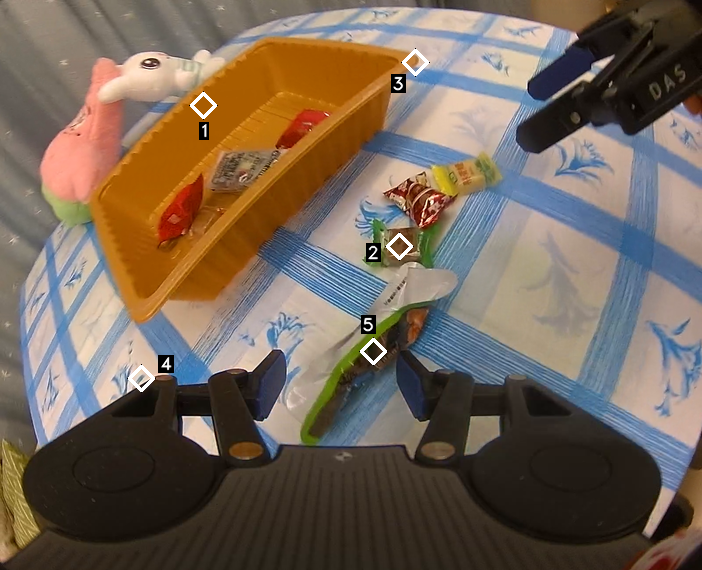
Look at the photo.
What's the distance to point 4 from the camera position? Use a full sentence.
In this image, the depth of point 4 is roughly 221 millimetres.
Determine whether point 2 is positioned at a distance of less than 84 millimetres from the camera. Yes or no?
no
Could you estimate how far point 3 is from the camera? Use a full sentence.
The distance from the camera to point 3 is 200 millimetres.
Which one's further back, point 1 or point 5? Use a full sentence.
For point 1 versus point 5, the deeper object is point 1.
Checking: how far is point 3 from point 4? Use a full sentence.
The straight-line distance between point 3 and point 4 is 325 millimetres.
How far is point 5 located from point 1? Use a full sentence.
Point 5 and point 1 sit about 302 millimetres from each other.
